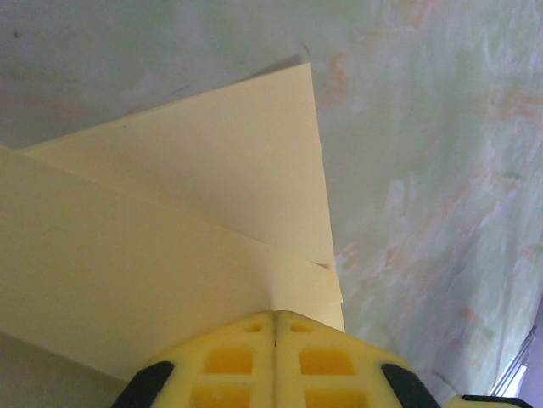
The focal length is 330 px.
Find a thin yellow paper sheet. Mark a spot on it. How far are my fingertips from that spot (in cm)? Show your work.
Where the fingertips would meet: pixel (275, 308), depth ~ 9.5 cm
Thin yellow paper sheet: pixel (114, 276), depth ~ 6.0 cm
Forward = object depth - fingertip depth = 6.0 - 9.5 = -3.5 cm
Right of the fingertips ~ -3.0 cm
Down from the fingertips ~ -1.7 cm
Straight-line distance = sqrt(forward**2 + right**2 + down**2) = sqrt((-3.5)**2 + (-3.0)**2 + (-1.7)**2) = 4.9 cm
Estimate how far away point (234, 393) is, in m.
0.058
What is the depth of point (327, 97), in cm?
8.9
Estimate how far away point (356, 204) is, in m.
0.110
